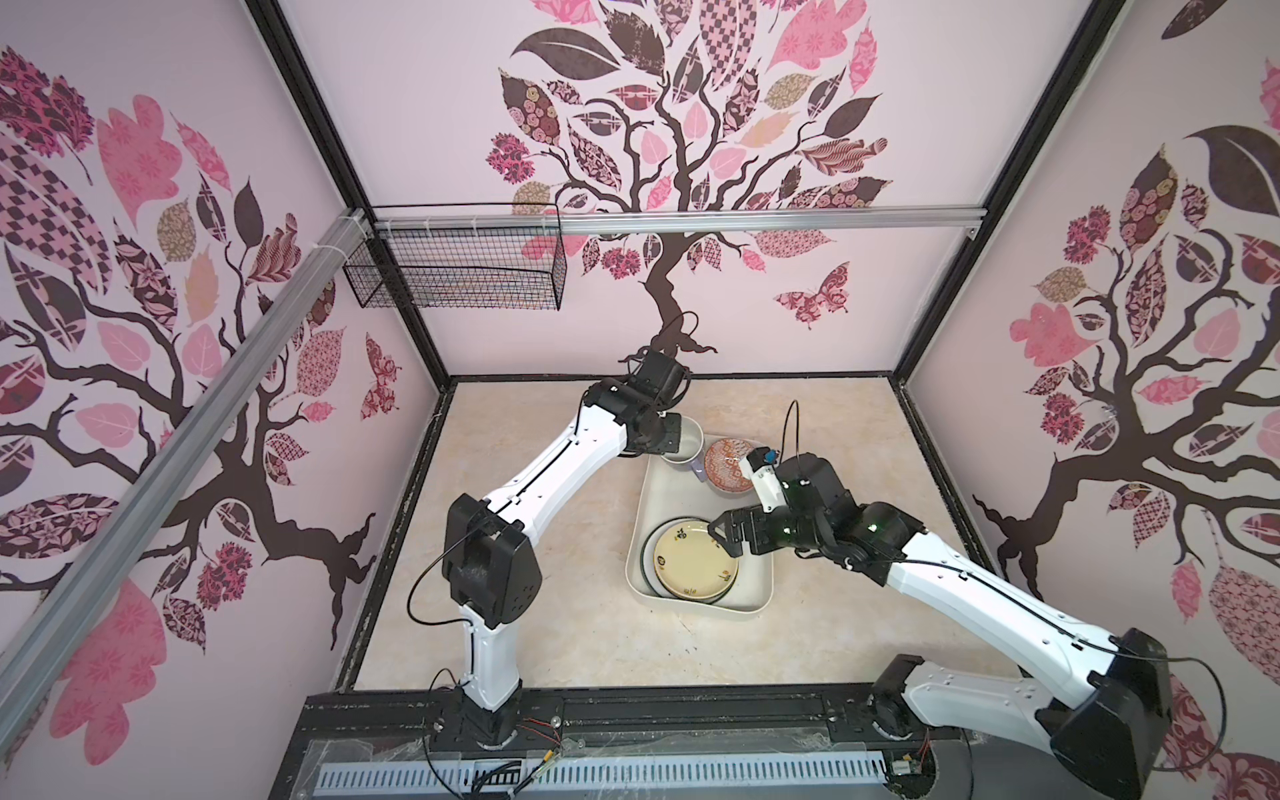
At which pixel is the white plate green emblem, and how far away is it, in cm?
(649, 545), 91.7 cm
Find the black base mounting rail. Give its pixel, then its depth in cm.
(423, 725), 75.8 cm
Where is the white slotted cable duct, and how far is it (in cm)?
(857, 765), 72.3 cm
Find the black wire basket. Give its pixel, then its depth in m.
(391, 269), 0.983 m
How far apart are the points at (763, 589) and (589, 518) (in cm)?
36.1
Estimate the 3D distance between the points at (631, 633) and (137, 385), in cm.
74.1
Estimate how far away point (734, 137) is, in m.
0.840
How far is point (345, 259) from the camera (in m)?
0.818
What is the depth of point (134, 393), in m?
0.525
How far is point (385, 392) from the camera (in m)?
1.020
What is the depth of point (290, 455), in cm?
75.5
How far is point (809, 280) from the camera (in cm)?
108.4
